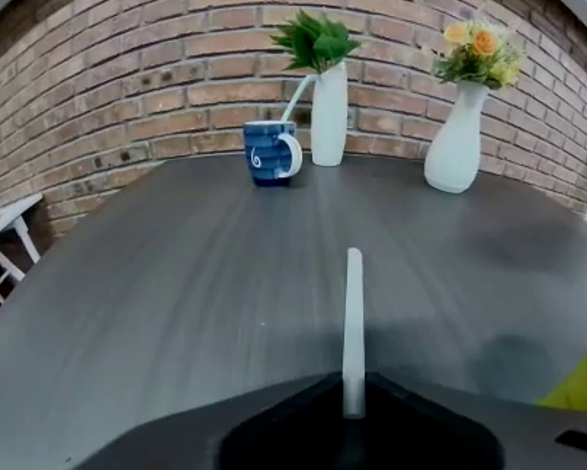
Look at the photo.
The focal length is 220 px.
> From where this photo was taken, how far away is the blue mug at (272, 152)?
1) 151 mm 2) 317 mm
2
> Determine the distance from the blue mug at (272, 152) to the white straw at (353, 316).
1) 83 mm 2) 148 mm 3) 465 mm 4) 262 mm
4
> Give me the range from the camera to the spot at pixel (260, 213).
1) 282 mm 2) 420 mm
1
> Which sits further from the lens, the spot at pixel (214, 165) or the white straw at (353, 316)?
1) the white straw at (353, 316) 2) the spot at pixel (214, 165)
2
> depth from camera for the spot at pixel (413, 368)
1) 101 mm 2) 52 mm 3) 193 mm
1
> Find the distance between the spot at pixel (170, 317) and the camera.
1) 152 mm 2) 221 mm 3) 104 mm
1
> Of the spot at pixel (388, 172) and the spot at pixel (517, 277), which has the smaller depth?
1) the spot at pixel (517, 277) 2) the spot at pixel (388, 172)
1
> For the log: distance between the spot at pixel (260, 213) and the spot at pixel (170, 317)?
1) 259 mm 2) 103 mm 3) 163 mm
3
